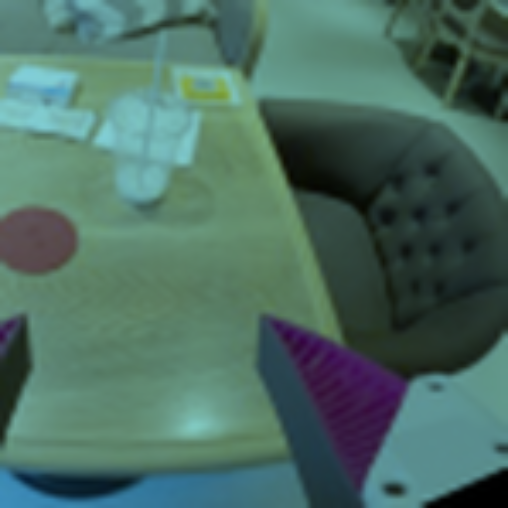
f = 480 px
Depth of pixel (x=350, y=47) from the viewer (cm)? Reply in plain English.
It's about 280.4 cm away.
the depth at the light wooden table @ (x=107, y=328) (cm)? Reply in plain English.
Close to 42.1 cm.
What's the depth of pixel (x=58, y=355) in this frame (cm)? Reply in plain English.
I'd say 39.0 cm.
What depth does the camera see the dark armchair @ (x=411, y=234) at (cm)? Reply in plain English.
Approximately 91.1 cm.
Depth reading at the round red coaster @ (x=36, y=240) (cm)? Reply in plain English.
I'd say 45.9 cm.
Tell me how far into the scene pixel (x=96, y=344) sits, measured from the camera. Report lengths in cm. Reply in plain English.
Looks like 40.7 cm.
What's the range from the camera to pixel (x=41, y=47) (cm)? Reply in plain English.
Somewhere near 110.7 cm.
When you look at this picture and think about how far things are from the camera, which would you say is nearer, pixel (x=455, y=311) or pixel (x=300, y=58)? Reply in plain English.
The nearer one is pixel (x=455, y=311).
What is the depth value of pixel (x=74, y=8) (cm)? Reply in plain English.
Somewhere near 115.4 cm.
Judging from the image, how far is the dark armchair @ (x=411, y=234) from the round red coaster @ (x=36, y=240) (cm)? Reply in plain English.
Around 69.7 cm, point to point.
